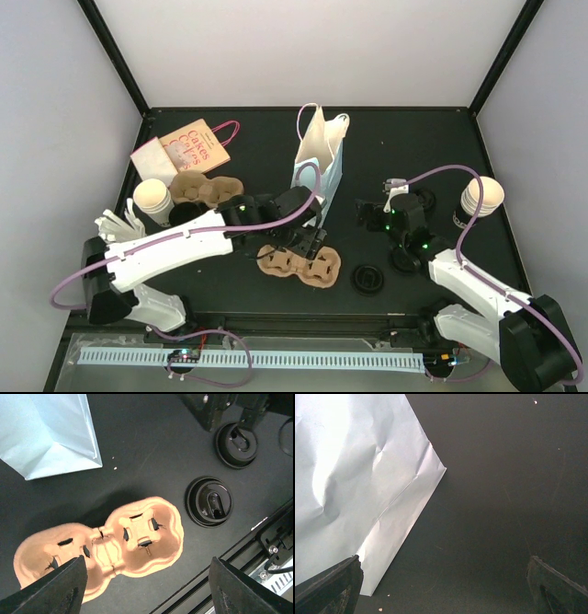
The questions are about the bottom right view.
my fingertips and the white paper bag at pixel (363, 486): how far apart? 12.0 centimeters.
